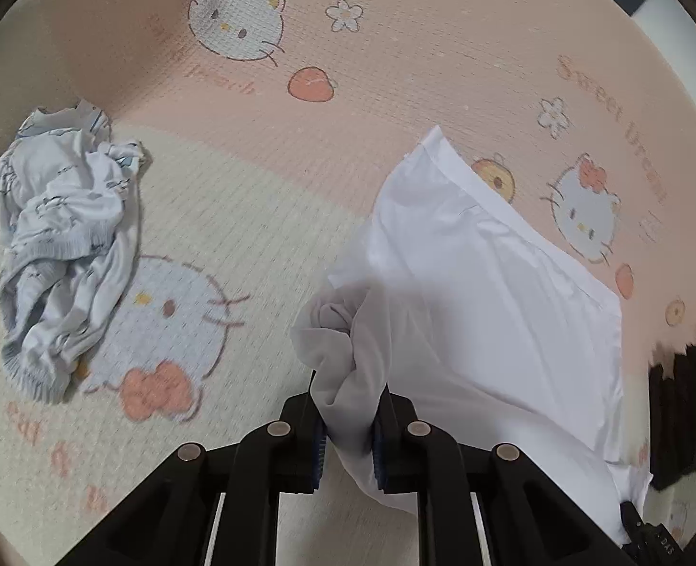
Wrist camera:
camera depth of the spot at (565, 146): 29.2 centimetres
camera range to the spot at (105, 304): 13.2 centimetres
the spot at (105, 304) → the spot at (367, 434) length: 16.6 centimetres
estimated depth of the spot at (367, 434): 9.1 centimetres
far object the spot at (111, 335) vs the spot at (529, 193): The spot at (529, 193)
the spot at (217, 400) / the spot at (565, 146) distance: 48.6 centimetres
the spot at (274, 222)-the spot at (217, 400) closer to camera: The spot at (217, 400)
